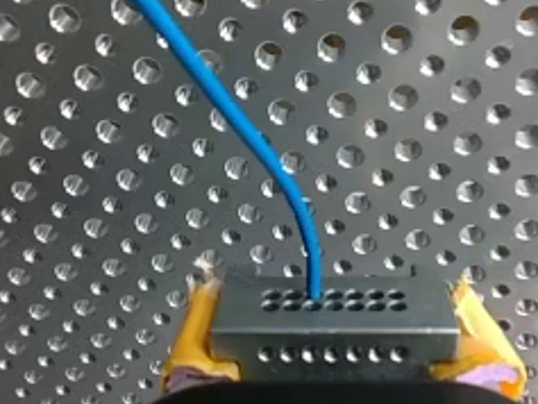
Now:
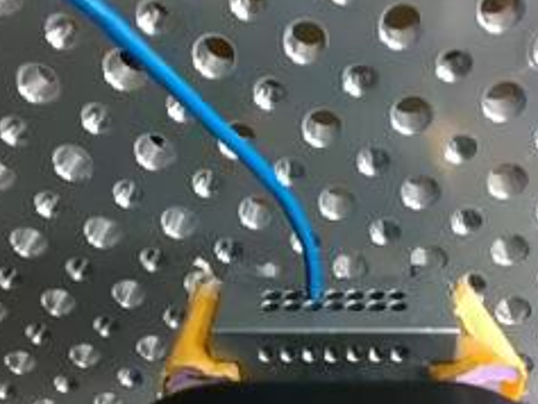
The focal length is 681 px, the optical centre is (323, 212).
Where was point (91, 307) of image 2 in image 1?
[192, 130]
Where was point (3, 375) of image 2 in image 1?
[113, 192]
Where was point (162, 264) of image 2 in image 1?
[252, 93]
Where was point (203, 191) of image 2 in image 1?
[291, 28]
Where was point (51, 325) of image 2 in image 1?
[157, 146]
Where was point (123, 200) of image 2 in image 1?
[227, 35]
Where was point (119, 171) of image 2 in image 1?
[226, 8]
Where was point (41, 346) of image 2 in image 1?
[148, 165]
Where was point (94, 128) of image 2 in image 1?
out of view
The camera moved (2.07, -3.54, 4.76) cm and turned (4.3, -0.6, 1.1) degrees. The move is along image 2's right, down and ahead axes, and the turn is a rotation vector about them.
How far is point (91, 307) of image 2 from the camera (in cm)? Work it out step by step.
Match in image 1: (192, 130)
Lens distortion: small
Corrected for the turn = (192, 130) rotated by (-4.3, 0.6, -1.1) degrees = (199, 184)
Parallax in y = 184 − 307 = -123 px
Pixels from centre = 184 − 212 = -28 px
Depth = (focal length × move down − pixels from centre × move ahead) / parallax = (681 × (-3.54) − (-28) × 4.76) / (-123) = (-2410.74 − (-133.28)) / (-123) = -2277.46 / (-123) = 18.5 cm
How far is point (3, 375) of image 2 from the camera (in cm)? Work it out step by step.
Match in image 1: (113, 192)
Lens distortion: small
Corrected for the turn = (113, 192) rotated by (-4.3, 0.6, -1.1) degrees = (121, 247)
Parallax in y = 247 − 375 = -128 px
Pixels from centre = 247 − 212 = 35 px
Depth = (focal length × move down − pixels from centre × move ahead) / parallax = (681 × (-3.54) − 35 × 4.76) / (-128) = (-2410.74 − 166.6) / (-128) = -2577.34 / (-128) = 20.1 cm
